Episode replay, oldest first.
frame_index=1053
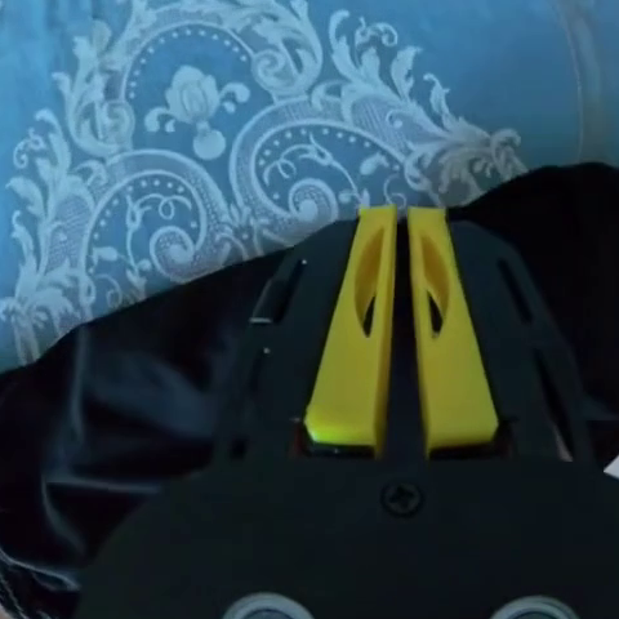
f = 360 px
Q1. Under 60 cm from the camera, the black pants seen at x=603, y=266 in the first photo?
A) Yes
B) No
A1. A)

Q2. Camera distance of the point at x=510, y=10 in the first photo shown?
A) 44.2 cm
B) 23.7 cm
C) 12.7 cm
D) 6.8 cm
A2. B)

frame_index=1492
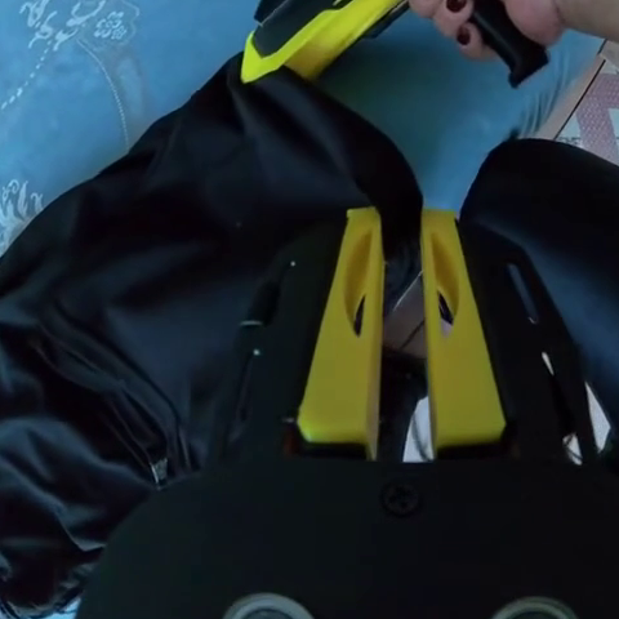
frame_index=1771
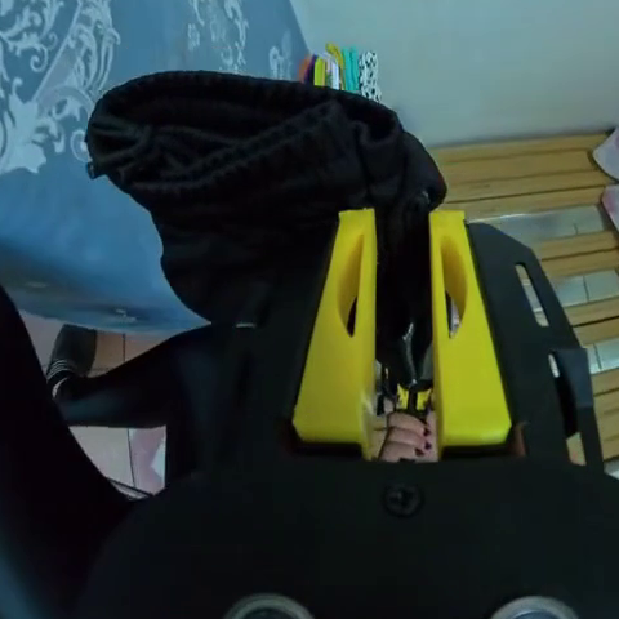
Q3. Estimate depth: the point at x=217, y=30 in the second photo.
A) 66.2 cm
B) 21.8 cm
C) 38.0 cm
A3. C)

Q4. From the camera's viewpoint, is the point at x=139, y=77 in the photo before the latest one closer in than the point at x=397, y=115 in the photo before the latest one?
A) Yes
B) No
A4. B)

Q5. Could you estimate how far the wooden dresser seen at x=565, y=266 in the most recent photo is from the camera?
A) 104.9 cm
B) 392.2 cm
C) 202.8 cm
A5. C)

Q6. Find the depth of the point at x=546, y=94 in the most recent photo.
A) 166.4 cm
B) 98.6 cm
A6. A)

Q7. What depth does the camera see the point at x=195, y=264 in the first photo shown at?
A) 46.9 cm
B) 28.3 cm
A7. B)

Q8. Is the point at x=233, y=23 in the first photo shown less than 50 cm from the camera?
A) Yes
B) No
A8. A)

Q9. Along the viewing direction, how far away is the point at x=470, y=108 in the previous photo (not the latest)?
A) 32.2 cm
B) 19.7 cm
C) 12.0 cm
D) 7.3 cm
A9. A)

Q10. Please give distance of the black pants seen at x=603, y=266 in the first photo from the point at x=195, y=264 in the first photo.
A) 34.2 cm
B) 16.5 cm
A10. A)

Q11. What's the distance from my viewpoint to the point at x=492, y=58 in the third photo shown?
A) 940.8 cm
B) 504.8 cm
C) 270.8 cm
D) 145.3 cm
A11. D)

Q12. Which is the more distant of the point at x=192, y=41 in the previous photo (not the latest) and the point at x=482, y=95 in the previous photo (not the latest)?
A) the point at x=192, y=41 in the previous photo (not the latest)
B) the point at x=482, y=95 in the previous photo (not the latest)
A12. A)

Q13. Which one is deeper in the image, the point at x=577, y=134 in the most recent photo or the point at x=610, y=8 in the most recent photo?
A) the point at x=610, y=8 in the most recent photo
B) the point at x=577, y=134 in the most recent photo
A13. B)

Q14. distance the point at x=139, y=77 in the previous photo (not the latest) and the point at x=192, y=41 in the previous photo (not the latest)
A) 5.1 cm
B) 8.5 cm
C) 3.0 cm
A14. B)

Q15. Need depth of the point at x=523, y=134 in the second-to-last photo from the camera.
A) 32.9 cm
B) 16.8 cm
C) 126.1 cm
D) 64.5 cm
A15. A)

